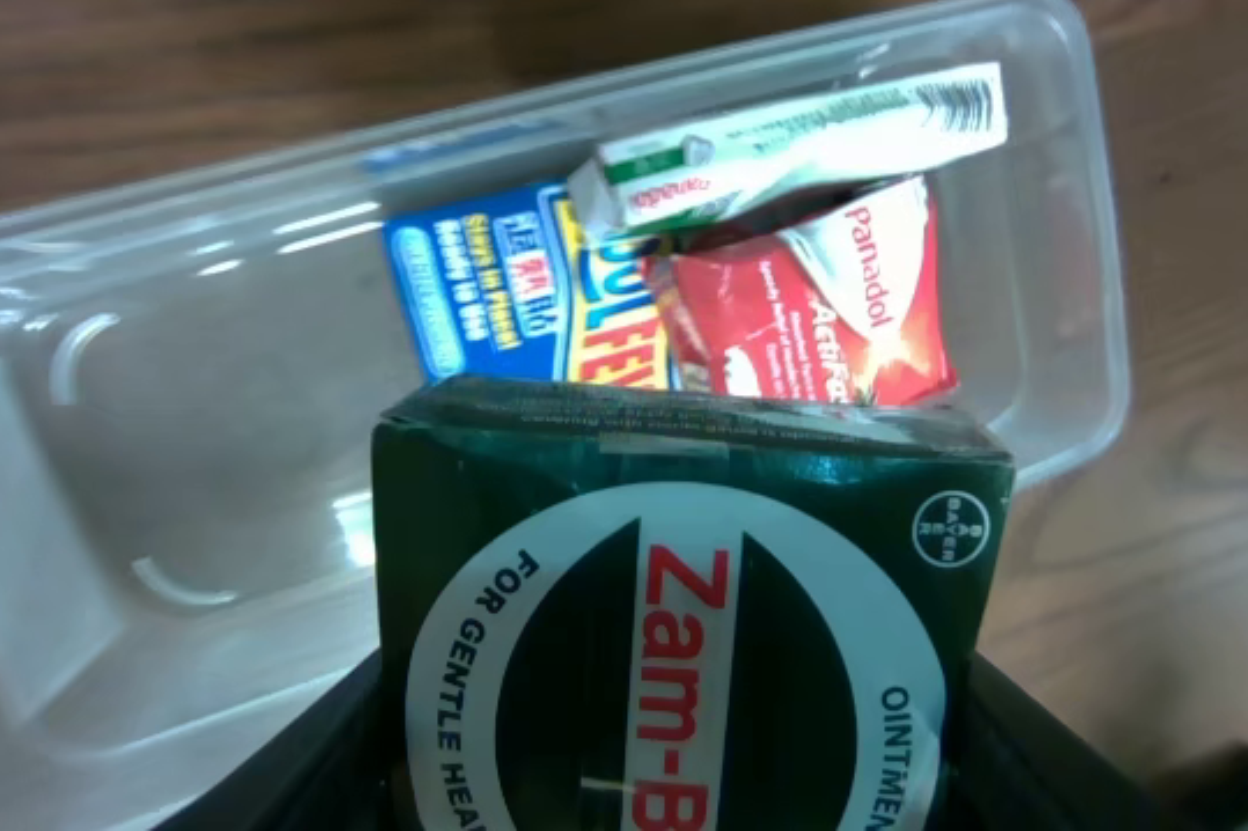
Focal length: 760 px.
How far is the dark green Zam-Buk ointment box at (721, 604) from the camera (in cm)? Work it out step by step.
Real span ≈ 5.7 cm
Edges: (380, 604), (982, 604)
Span in the image = 982 - 380 = 602 px
Distance = focal length · real span / span in the image = 760 · 5.7 / 602 = 7.2 cm
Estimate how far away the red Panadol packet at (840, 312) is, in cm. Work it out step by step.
Real span ≈ 8.3 cm
Edges: (681, 364), (936, 282)
Span in the image = √((936 - 681)² + (364 - 282)²) = 268 px
Distance = focal length · real span / span in the image = 760 · 8.3 / 268 = 23.5 cm
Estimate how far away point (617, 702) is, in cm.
7.2
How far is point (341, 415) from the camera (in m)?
0.254
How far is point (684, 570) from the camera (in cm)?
7.0
